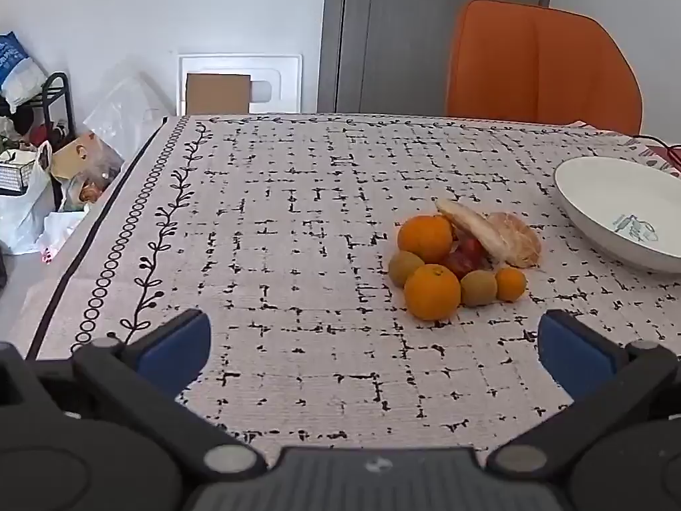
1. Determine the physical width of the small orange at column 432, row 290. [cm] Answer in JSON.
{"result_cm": 3.7}
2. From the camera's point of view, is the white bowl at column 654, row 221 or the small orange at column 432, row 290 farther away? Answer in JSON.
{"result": "white bowl"}
